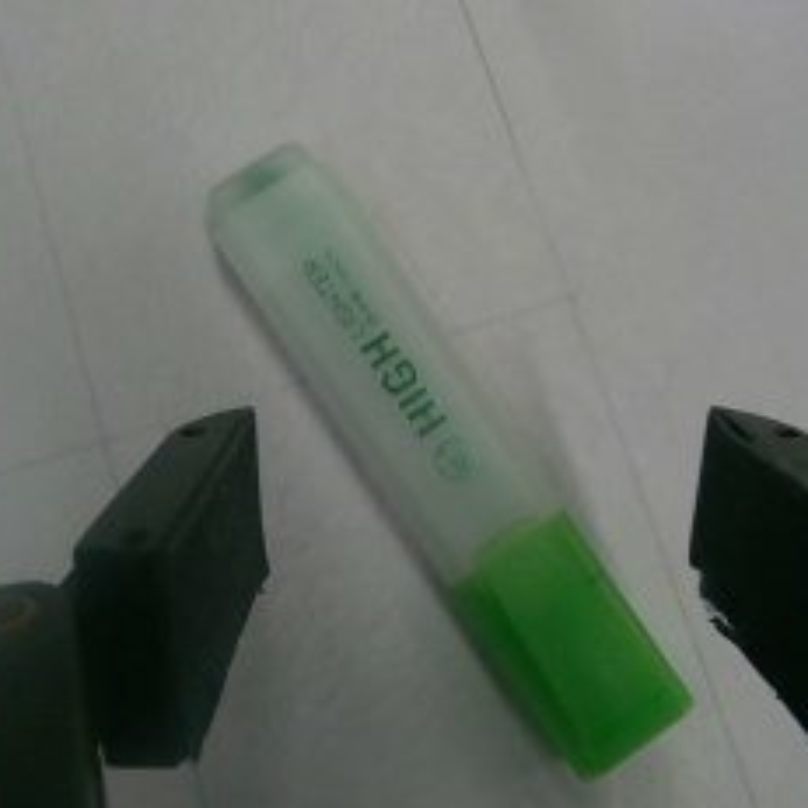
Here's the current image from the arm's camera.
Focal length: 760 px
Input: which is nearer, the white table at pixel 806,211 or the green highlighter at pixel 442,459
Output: green highlighter
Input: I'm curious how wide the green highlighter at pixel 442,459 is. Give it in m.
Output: 0.024
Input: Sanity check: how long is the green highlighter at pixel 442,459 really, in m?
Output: 0.120
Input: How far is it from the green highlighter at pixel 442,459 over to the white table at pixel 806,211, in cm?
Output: 9.1
